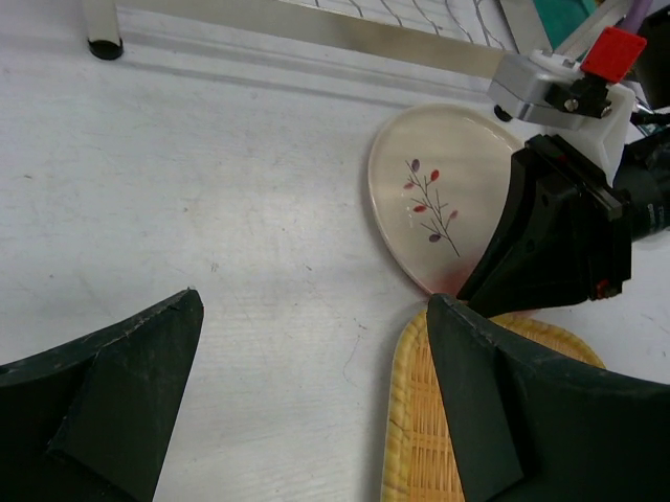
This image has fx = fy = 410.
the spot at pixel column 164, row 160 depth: 11 inches
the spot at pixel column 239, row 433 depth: 10 inches
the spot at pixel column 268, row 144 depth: 13 inches
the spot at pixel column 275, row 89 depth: 14 inches
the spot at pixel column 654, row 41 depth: 9 inches
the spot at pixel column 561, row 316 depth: 14 inches
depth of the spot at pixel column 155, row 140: 11 inches
